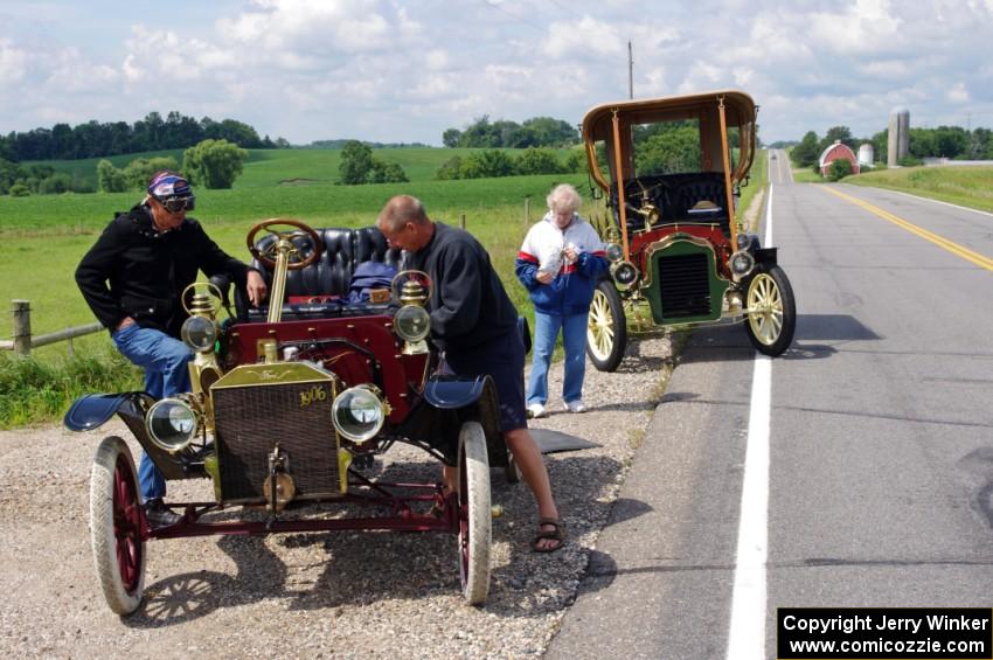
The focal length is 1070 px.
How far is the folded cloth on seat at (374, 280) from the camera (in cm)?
740.2
